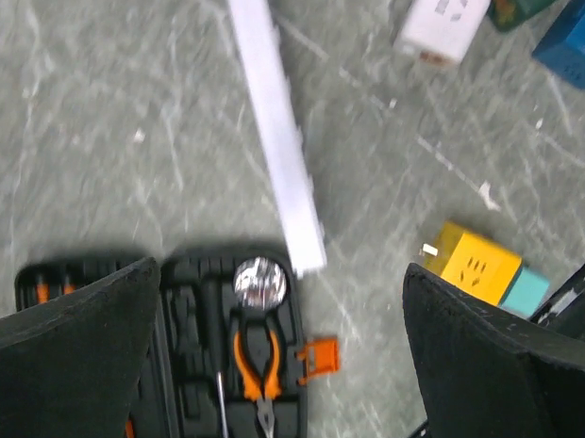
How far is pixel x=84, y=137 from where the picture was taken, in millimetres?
426 millimetres
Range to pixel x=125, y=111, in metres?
0.419 metres
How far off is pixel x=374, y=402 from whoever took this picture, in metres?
0.449 metres
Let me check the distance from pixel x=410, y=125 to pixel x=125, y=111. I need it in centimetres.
28.8 centimetres
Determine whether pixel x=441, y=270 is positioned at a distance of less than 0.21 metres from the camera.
No
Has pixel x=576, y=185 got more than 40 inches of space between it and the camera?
No
